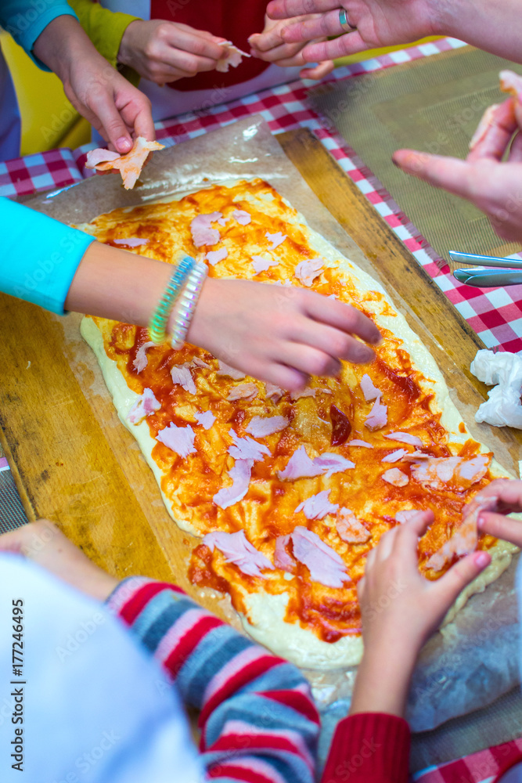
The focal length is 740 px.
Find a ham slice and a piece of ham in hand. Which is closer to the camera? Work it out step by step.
Ham slice: pixel (462, 534), depth ~ 44.7 cm
Piece of ham in hand: pixel (124, 161), depth ~ 55.5 cm
Depths: 44.7 < 55.5
Closer: ham slice
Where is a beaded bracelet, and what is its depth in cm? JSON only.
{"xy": [169, 300], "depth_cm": 44.5}
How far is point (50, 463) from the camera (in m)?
0.51
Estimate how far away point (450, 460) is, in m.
0.49
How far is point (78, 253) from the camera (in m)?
0.45
